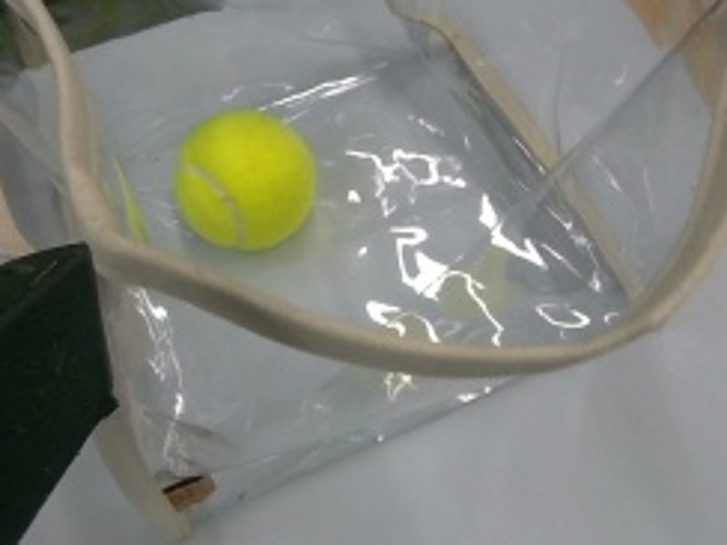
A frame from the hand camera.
0.11 meters of clearance, enough for the ball? True or false?
=> True.
Quick one: depth of the ball?
=> 0.297 meters.
